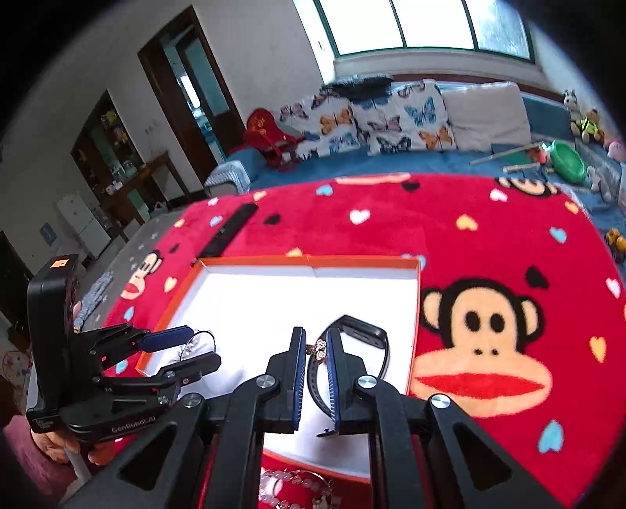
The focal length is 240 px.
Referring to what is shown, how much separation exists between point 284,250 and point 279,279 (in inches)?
2.15

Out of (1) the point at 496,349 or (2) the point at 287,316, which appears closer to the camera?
(1) the point at 496,349

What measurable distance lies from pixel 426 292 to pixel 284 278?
0.533ft

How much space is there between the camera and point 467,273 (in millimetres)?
215

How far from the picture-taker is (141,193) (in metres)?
2.60

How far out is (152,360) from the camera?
24.7cm

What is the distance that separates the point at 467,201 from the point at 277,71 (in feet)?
5.95

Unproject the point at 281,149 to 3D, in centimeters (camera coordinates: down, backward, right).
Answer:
(-78.2, -141.0, -21.6)

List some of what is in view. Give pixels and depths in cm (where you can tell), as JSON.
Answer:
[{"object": "red blanket", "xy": [488, 234], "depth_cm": 23.7}, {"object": "black band", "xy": [375, 340]}, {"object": "sofa", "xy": [391, 167], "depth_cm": 110.4}]

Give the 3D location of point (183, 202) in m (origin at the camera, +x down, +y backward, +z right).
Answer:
(-0.867, -2.644, -1.661)

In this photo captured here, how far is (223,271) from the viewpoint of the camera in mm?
331

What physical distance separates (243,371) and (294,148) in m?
1.52

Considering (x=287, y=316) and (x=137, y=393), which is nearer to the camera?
(x=137, y=393)

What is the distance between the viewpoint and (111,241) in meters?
3.20

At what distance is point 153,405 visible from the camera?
10.5 cm

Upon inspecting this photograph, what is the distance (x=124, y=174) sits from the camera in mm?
2140

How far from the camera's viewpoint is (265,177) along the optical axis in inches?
57.52

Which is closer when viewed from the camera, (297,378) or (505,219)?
(297,378)
